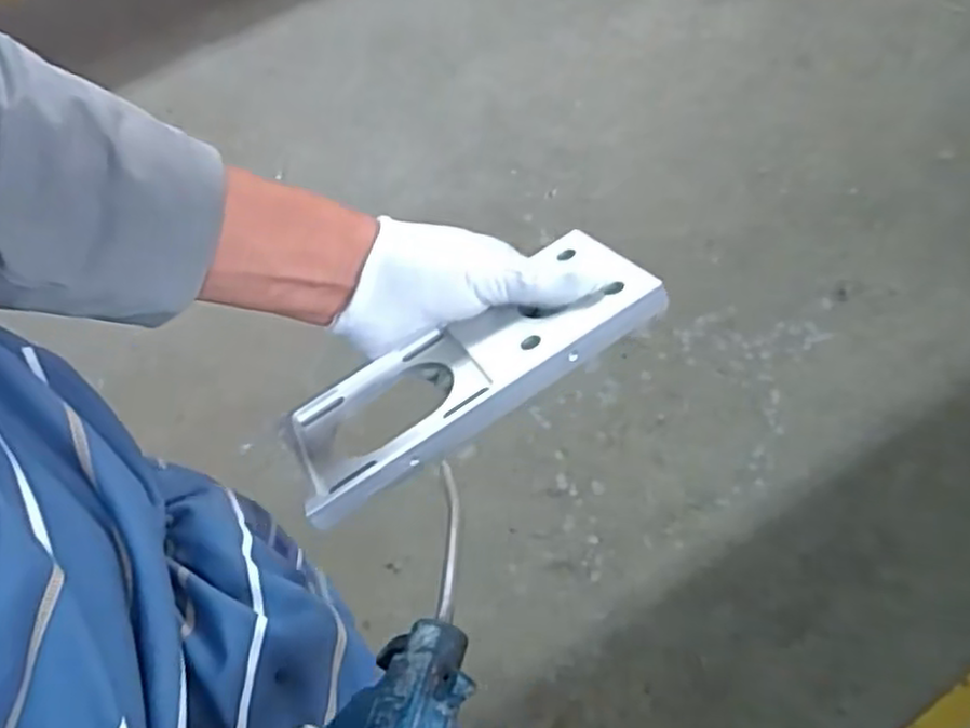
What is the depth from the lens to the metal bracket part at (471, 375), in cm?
39.9
